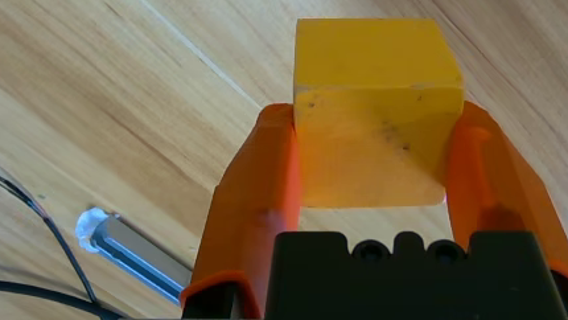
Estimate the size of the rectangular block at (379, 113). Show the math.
Physical size: about 5.1 cm
Opposite edges: (379, 20), (379, 205)
Size in the image = 205 - 20 = 185 px
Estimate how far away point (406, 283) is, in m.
0.074
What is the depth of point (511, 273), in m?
0.075
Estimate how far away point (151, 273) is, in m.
0.293
